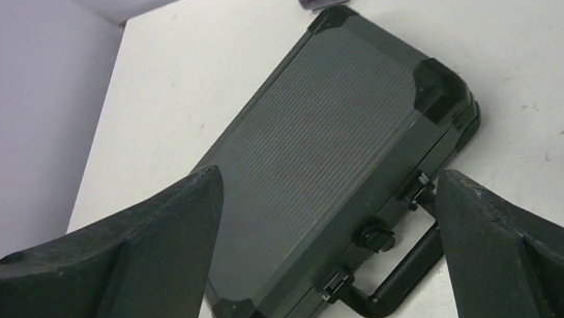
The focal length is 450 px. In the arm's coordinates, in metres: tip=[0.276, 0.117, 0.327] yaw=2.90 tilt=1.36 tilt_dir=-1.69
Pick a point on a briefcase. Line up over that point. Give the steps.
Briefcase: pixel (332, 150)
Where the gripper would land: (515, 279)
Error right in the picture ~ -0.133 m
Error up in the picture ~ 0.119 m
Picture right, in the arm's axes = (cos(yaw), sin(yaw)) = (cos(2.90), sin(2.90)) = (-0.971, 0.239)
Picture up, in the arm's axes = (-sin(yaw), cos(yaw)) = (-0.239, -0.971)
Move = error right * picture right + error up * picture up = -0.133 * (-0.971, 0.239) + 0.119 * (-0.239, -0.971) = (0.101, -0.147) m
New position = tip + move = (0.276, 0.117) + (0.101, -0.147) = (0.377, -0.030) m
Length of the move = sqrt(0.101**2 + (-0.147)**2) = 0.178 m
Lined up already (within 0.02 m)? 0.178 >= 0.02, so no
